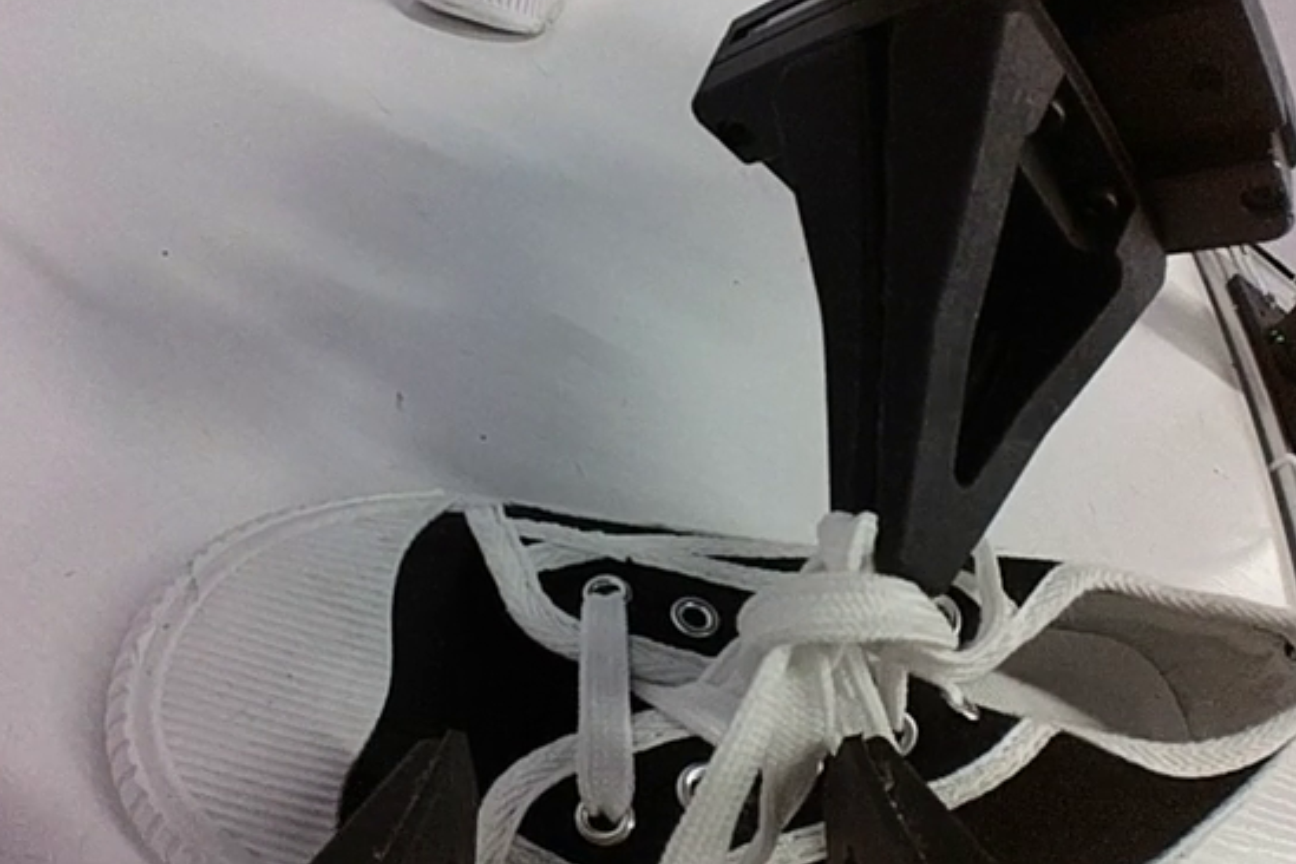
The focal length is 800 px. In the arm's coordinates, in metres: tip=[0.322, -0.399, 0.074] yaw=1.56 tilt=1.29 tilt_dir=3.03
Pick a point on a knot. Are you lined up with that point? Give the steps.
Knot: at (910, 624)
Spot straight below the gripper: (664, 769)
Error right in the picture ≈ 0.024 m
Error up in the picture ≈ 0.012 m
Picture right, in the arm's axes = (cos(yaw), sin(yaw)) = (cos(1.56), sin(1.56)) = (0.011, 1.000)
Picture up, in the arm's axes = (-sin(yaw), cos(yaw)) = (-1.000, 0.011)
Move = error right × picture right + error up × picture up = 0.024 × (0.011, 1.000) + 0.012 × (-1.000, 0.011) = (-0.012, 0.024) m
Goal = tip + move = (0.322, -0.399) + (-0.012, 0.024) = (0.310, -0.375) m
Distance to move = √((-0.012)² + 0.024²) = 0.027 m
Lined up (within 0.02 m)? 0.027 ≥ 0.02, so no
